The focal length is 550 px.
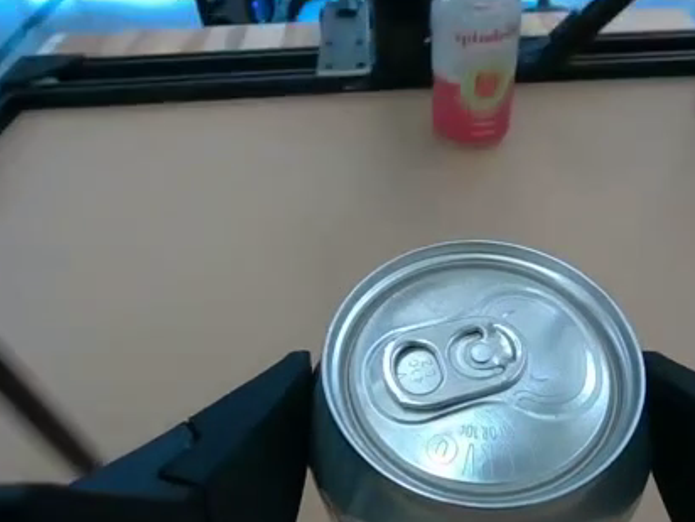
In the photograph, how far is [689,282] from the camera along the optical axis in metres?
0.34

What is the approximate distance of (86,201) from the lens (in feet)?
1.56

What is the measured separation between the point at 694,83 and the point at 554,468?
60.8 cm

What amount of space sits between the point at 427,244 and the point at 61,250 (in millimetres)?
267

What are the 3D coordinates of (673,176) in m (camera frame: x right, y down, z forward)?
(0.272, -0.071, 0.424)

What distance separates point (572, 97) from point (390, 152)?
209 mm

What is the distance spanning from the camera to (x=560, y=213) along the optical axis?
0.41 m

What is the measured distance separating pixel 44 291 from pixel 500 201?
33.2 centimetres

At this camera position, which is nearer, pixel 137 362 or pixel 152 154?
pixel 137 362

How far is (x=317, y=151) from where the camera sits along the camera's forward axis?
0.50 m

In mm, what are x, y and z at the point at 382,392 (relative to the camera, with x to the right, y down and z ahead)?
(6, 22, 89)

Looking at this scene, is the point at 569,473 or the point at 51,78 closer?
the point at 569,473

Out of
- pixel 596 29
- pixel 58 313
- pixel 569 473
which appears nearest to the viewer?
pixel 569 473

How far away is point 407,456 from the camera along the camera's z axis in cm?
8.1

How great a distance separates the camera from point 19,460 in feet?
0.99

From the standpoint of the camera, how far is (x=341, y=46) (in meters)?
0.60

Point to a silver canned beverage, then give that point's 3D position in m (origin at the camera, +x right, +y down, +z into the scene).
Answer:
(469, 380), at (0.021, 0.020, 0.089)

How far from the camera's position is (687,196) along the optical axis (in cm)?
40.4
